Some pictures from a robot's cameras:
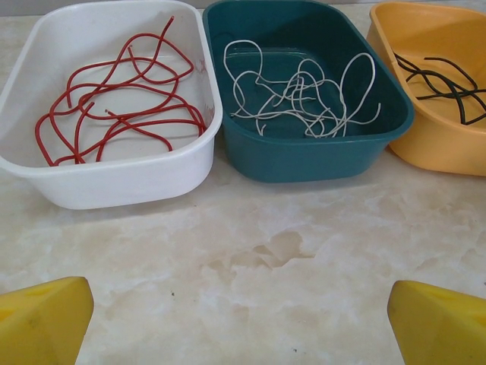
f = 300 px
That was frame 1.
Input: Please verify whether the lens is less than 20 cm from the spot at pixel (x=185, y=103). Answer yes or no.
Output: No
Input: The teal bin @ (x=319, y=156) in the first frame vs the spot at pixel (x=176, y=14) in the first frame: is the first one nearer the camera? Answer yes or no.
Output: Yes
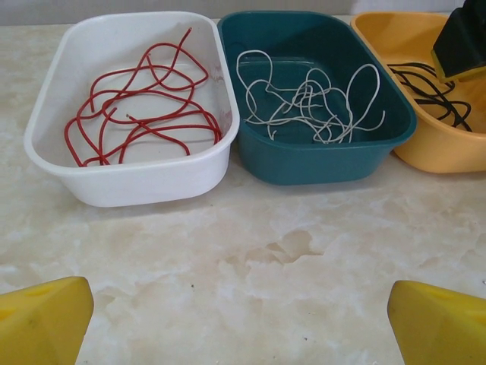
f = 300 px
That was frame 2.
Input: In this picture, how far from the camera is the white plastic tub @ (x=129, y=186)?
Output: Depth: 22.0 cm.
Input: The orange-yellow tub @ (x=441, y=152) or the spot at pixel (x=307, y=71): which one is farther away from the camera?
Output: The spot at pixel (x=307, y=71) is deeper.
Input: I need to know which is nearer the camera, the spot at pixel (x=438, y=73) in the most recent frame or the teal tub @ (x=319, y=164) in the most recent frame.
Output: It's the teal tub @ (x=319, y=164) in the most recent frame.
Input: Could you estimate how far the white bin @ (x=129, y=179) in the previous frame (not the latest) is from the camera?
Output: 19.9 cm from the camera.
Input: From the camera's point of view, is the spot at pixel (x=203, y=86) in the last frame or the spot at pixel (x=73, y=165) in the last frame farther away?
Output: The spot at pixel (x=203, y=86) in the last frame, by depth.
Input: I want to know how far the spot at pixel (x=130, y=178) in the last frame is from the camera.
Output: Estimated at 21.1 cm.
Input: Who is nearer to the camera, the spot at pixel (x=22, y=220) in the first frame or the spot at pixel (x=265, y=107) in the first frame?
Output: That's the spot at pixel (x=22, y=220) in the first frame.
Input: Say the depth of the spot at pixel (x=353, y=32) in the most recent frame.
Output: Estimated at 35.4 cm.
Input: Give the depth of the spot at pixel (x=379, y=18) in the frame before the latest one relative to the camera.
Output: The camera is 38.0 cm from the spot at pixel (x=379, y=18) in the frame before the latest one.
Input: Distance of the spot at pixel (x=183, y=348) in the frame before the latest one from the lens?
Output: 18.6 cm or so.
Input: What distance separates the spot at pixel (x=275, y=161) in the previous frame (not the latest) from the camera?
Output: Around 23.2 cm.
